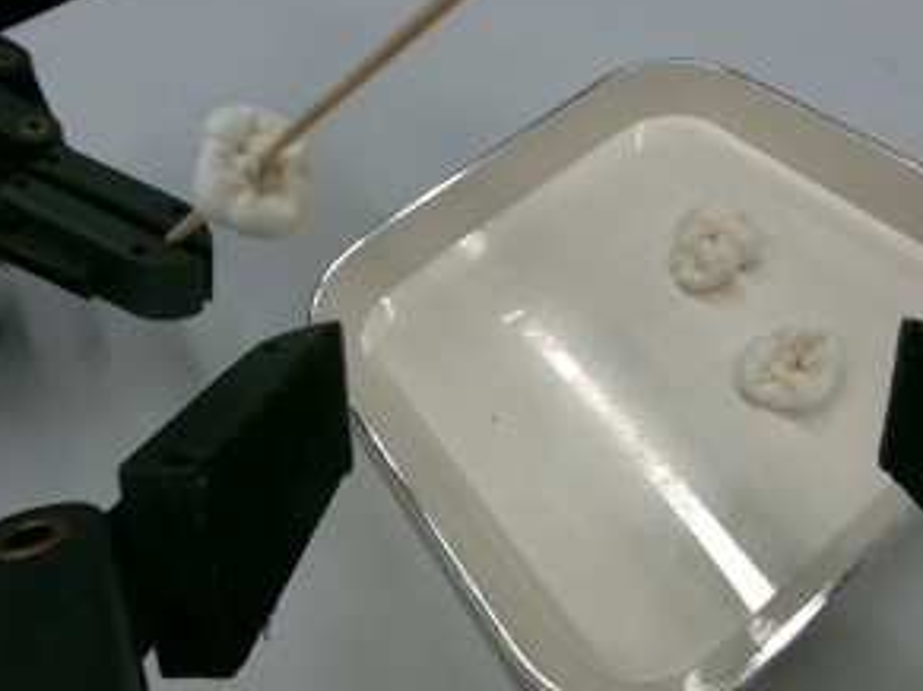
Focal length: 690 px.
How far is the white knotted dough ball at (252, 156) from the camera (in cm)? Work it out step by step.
Actual size ≈ 2.4 cm
Opposite edges: (252, 106), (252, 236)
Apparent size = 236 - 106 = 130 px
Depth = focal length · actual size / apparent size = 690 · 2.4 / 130 = 12.7 cm
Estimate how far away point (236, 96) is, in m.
0.30
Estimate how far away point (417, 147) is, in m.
0.26
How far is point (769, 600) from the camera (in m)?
0.14
